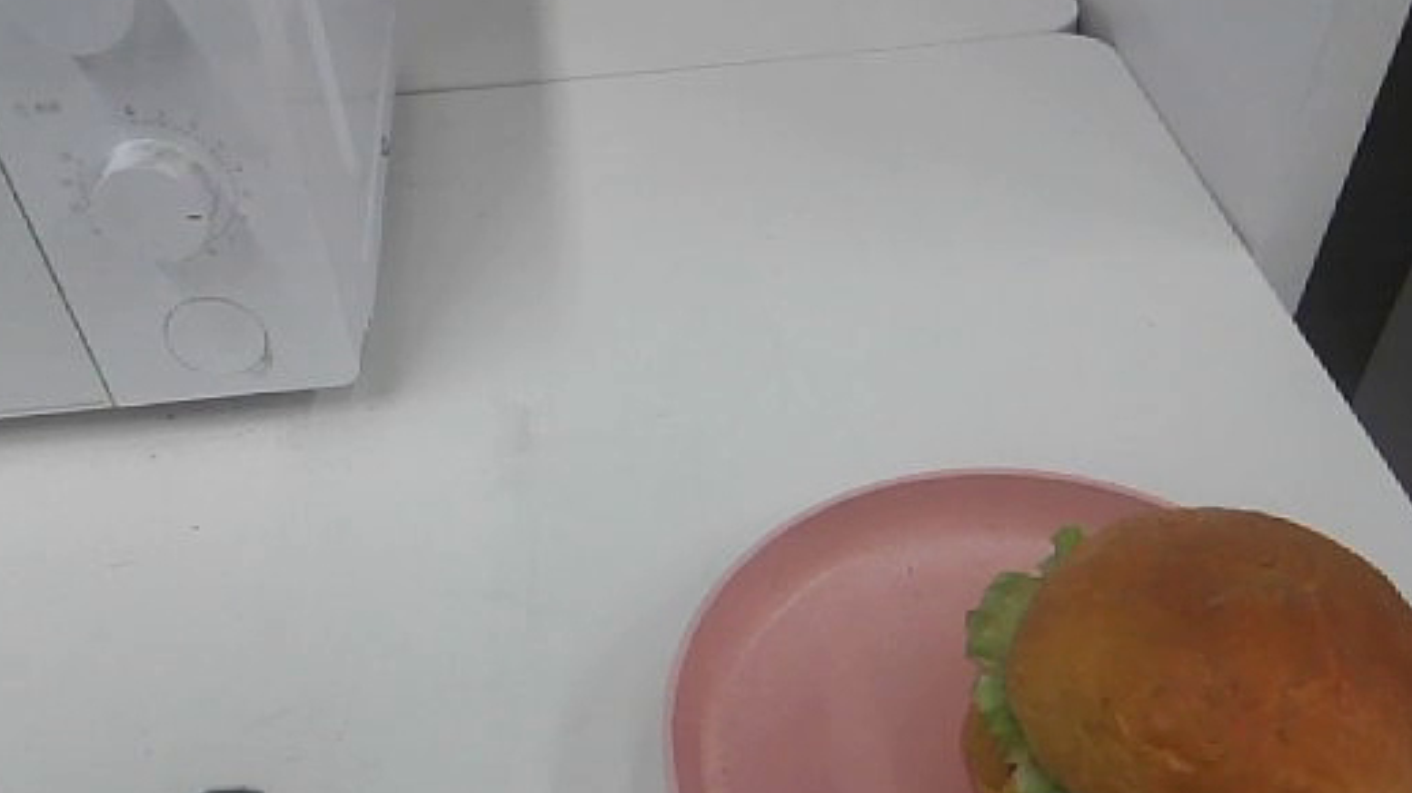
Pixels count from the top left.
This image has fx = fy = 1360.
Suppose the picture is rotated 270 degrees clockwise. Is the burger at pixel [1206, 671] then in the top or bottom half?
top
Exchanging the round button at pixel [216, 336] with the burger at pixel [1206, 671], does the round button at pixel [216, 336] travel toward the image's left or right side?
right
